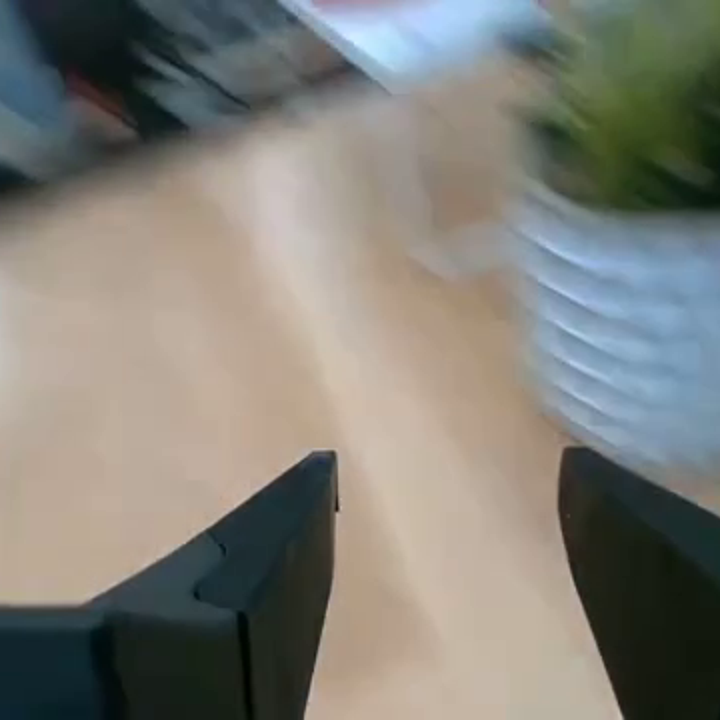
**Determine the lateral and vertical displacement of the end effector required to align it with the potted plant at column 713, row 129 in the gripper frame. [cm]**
8.8 cm to the right; 5.4 cm up.

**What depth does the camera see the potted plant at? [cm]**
About 19.1 cm.

